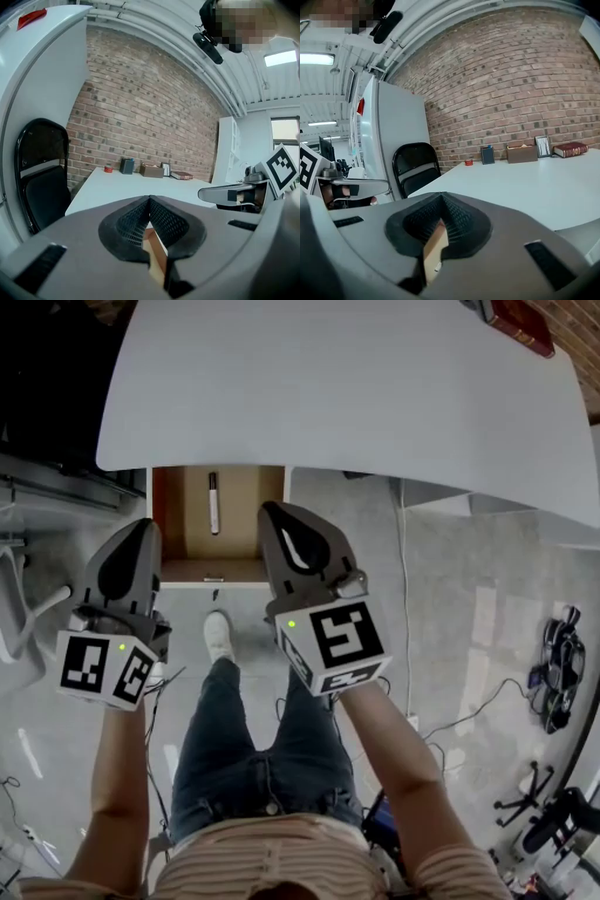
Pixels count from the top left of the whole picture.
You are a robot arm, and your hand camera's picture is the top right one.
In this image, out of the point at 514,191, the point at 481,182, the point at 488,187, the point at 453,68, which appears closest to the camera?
the point at 514,191

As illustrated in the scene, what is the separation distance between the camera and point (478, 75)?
634 millimetres

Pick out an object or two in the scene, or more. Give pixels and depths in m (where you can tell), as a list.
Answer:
- dark holder (488,155): 0.617 m
- red book (571,149)
- brown box (521,154): 0.491 m

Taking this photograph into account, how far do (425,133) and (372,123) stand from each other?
19.13 inches

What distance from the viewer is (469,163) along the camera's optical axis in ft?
2.225

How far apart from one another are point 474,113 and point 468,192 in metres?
0.634

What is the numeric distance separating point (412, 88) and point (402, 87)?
28.9cm

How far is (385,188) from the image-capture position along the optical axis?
0.447 feet

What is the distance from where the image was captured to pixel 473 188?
1.120 feet

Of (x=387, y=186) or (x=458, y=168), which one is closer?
(x=387, y=186)

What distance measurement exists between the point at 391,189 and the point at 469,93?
98.4 centimetres

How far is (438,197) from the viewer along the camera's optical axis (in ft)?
0.318

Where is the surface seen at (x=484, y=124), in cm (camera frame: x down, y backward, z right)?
(-21.3, -69.6, 28.9)

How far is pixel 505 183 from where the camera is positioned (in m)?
0.326

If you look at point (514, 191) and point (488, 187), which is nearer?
point (514, 191)

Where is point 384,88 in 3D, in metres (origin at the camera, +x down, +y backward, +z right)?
(-0.463, -0.485, -0.485)

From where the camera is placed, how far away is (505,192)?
0.270m

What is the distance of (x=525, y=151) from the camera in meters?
0.479
